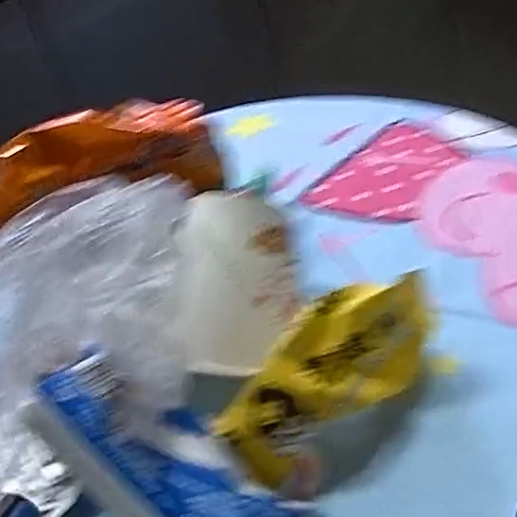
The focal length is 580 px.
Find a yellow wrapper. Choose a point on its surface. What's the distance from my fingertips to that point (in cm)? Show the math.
Where the fingertips would meet: pixel (289, 493), depth ≈ 12.9 cm
Yellow wrapper: pixel (338, 365), depth ≈ 23.1 cm
Ahead = object depth − fingertip depth = 23.1 − 12.9 = 10.2 cm
Right of the fingertips ≈ 2.1 cm
Down from the fingertips ≈ -2.4 cm
Straight-line distance = √(ahead² + right² + down²) = √(10.2² + 2.1² + (-2.4)²) = 10.7 cm
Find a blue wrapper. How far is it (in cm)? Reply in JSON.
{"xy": [168, 488], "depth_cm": 19.4}
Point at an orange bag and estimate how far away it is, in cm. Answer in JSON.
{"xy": [102, 157], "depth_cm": 28.2}
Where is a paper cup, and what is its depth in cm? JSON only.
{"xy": [239, 280], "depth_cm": 25.6}
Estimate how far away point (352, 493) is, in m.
0.240
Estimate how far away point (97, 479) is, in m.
0.182
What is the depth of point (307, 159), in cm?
42.8
